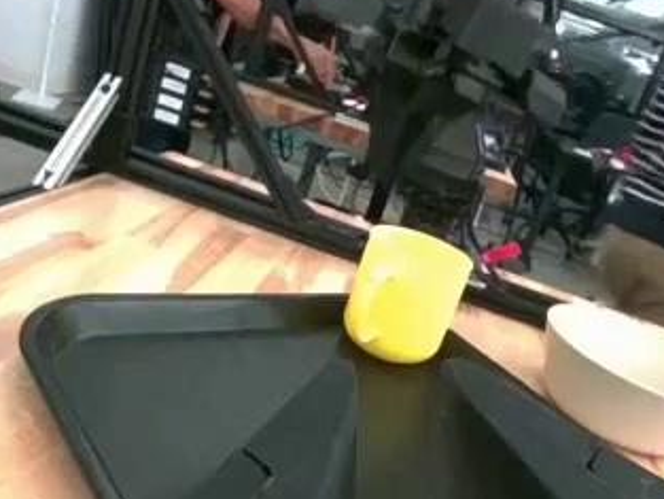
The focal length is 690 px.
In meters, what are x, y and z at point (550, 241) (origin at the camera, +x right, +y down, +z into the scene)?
(1.207, -0.046, 3.803)

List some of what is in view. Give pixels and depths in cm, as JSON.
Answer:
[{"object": "tray", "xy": [399, 379], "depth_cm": 53.3}]

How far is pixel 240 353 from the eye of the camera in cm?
49.7

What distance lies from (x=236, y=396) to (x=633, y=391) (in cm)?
28.9

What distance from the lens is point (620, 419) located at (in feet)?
1.699

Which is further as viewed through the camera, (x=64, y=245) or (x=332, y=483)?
(x=64, y=245)

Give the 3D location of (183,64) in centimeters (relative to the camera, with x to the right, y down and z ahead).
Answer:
(-16.6, -20.6, 78.8)

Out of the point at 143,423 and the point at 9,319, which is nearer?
the point at 143,423

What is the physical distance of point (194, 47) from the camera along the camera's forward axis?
2.427 ft

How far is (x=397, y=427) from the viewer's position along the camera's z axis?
0.464m

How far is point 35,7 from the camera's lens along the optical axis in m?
3.591

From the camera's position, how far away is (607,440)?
532 millimetres

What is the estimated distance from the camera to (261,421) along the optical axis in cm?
42.5

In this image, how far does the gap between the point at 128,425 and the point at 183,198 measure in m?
0.431

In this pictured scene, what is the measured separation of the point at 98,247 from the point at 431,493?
350 mm

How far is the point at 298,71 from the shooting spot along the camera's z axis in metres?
1.924

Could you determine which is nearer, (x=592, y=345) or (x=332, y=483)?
(x=332, y=483)

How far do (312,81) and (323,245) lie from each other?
1220mm
